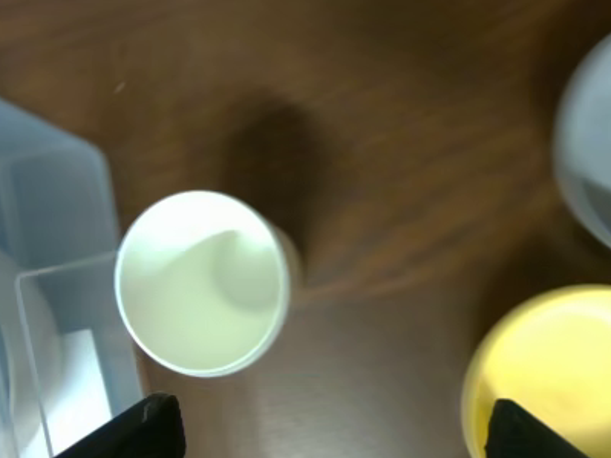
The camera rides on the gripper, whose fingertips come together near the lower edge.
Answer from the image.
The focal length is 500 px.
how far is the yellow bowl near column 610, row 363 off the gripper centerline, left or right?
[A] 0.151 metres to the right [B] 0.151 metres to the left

[A]

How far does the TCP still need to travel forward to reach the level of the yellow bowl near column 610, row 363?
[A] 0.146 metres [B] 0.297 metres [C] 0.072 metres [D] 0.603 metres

[A]

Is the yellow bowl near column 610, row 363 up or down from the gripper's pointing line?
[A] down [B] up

[A]

